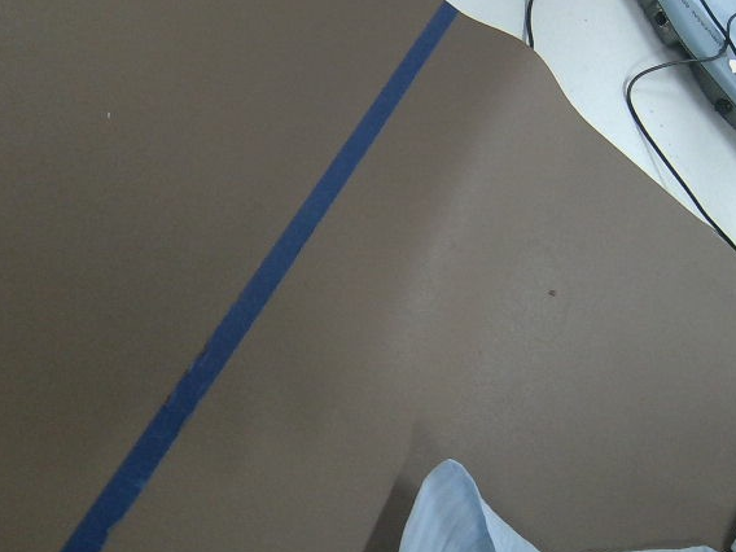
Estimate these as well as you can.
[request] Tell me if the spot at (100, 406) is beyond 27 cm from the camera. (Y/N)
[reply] N.
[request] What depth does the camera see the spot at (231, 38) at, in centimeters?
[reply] It's 26.6 cm away.
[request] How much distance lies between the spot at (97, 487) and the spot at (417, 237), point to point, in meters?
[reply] About 0.162 m.
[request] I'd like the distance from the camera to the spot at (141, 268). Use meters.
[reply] Maybe 0.218 m.
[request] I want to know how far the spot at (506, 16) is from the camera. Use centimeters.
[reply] 52.3 cm, roughly.
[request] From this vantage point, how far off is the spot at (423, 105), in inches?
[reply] Around 11.9 in.
